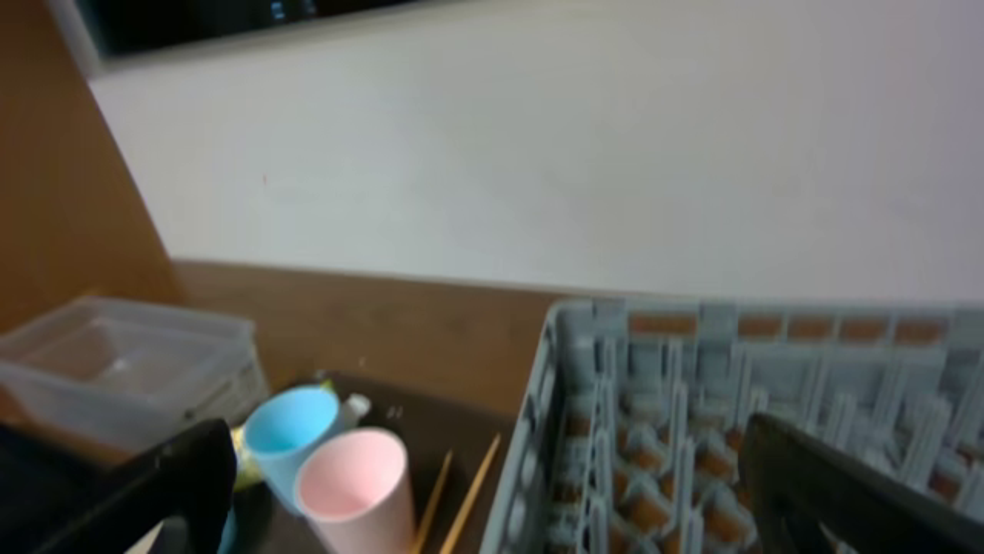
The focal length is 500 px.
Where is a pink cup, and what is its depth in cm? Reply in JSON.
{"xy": [354, 497], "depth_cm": 37.1}
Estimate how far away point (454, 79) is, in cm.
61.4
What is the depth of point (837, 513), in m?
0.07
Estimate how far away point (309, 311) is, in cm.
74.2
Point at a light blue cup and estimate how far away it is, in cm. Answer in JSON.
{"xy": [302, 416], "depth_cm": 43.1}
